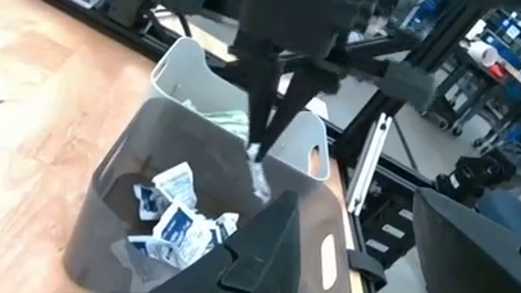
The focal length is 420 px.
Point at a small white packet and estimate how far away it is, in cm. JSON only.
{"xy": [174, 179], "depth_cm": 33.5}
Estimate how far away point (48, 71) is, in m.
0.401
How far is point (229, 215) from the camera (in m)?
0.375
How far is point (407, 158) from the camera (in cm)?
321.8
